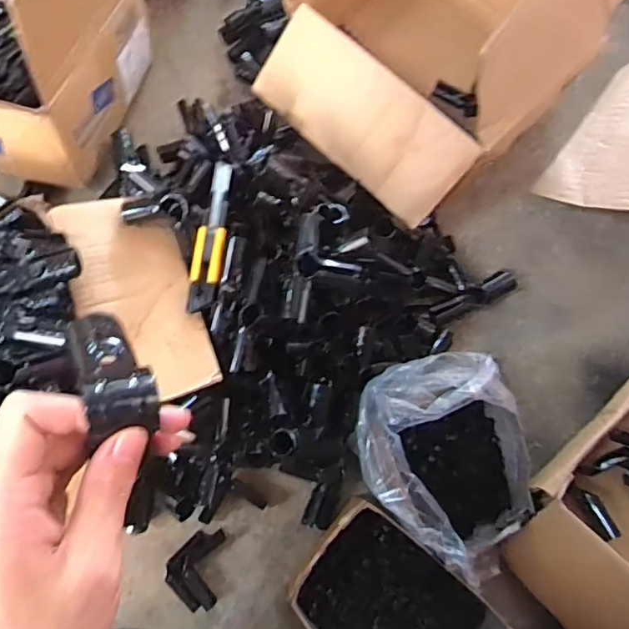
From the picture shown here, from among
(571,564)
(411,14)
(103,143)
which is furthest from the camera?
(411,14)

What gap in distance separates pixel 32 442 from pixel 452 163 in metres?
0.628

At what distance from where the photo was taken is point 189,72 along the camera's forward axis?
0.858 meters

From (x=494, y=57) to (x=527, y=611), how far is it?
0.662 meters

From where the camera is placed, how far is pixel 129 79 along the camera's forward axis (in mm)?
783

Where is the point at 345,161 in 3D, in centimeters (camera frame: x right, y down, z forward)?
(4.3, -21.5, 77.9)

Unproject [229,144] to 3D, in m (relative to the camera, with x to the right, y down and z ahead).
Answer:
(-0.107, -0.212, 0.687)

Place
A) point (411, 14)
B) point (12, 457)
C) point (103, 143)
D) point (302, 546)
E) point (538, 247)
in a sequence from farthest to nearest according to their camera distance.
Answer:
point (411, 14) → point (538, 247) → point (103, 143) → point (302, 546) → point (12, 457)

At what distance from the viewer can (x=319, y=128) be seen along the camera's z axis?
2.553 feet

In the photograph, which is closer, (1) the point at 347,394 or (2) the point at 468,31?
(1) the point at 347,394

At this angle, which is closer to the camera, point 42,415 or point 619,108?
point 42,415

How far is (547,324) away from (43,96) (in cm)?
71.5

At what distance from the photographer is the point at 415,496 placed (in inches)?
24.26

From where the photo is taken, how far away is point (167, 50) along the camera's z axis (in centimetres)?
88.2

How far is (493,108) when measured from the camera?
699 millimetres

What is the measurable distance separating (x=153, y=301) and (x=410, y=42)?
0.637 metres

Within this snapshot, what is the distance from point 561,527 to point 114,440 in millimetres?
525

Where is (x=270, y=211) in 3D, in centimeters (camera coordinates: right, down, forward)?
(-5.6, -13.1, 69.8)

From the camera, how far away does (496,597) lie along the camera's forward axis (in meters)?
0.679

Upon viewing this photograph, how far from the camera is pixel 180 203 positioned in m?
0.639

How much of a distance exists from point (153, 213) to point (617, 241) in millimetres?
658

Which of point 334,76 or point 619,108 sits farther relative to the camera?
point 619,108

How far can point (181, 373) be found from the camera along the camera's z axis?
24.41 inches
